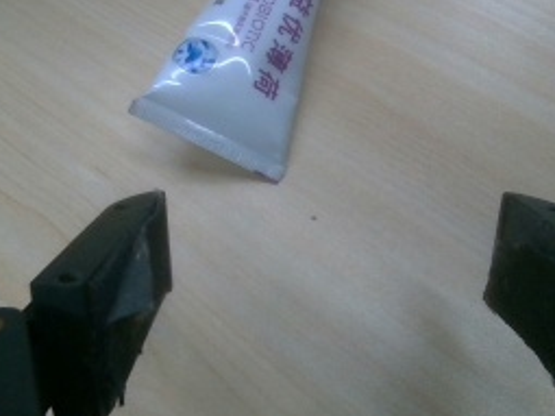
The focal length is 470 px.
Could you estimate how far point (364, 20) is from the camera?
169 mm

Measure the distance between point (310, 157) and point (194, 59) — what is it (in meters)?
0.045

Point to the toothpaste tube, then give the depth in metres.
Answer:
[262,66], 0.136 metres

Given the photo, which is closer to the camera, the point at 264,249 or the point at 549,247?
the point at 549,247

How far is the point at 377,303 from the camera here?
12.6cm

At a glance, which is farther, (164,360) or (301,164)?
(301,164)

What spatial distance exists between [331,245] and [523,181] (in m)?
0.061

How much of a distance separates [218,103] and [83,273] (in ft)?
0.259

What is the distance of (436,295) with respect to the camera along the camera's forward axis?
12.6 centimetres

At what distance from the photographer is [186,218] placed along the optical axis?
0.458ft

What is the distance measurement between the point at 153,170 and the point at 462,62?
11.0cm

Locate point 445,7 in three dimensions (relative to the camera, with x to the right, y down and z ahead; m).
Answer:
(0.062, -0.074, 0.170)

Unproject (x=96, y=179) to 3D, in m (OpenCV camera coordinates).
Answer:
(-0.056, -0.009, 0.147)

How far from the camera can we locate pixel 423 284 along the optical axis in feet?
0.419

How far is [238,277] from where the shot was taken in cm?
13.1

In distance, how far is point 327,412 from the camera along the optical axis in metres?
0.116

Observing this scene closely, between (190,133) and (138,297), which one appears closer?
(138,297)

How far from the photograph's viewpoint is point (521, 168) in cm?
14.1
